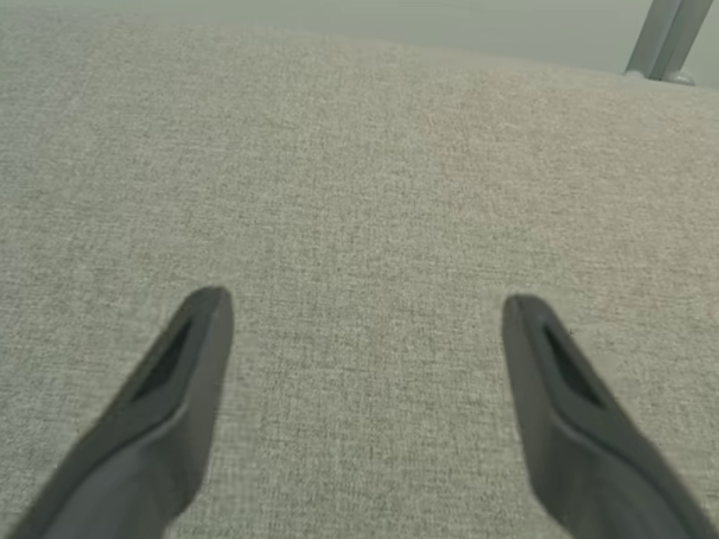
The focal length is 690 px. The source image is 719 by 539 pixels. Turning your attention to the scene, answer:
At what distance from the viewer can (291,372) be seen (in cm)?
22.0

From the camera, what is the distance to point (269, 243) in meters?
0.262

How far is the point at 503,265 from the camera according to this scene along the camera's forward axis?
267 mm

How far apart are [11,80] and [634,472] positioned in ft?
1.170

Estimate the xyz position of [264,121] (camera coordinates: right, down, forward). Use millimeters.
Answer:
(-46, -70, 326)

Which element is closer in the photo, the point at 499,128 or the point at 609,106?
the point at 499,128

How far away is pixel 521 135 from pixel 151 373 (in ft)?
0.954

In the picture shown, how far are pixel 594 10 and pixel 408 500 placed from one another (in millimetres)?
657

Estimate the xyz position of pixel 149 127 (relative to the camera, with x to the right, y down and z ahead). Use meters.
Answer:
(-0.098, -0.066, 0.315)

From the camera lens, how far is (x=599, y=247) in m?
0.282

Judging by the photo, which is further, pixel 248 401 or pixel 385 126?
pixel 385 126

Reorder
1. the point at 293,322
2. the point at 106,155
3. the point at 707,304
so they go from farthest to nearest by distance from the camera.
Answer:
the point at 106,155 → the point at 707,304 → the point at 293,322

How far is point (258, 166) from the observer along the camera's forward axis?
29.8 centimetres

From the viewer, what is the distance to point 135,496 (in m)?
0.072

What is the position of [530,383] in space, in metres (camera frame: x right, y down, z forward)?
(0.022, 0.015, 0.091)

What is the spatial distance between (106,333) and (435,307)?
11.4 centimetres

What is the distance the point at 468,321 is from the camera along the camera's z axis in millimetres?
244

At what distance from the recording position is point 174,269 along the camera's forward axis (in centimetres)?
24.6

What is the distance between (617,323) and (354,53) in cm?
23.7

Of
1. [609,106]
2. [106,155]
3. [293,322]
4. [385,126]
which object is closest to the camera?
[293,322]

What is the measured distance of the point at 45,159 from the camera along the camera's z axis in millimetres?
290

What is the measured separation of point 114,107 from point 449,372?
0.686 ft

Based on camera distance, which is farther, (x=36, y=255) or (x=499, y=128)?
(x=499, y=128)
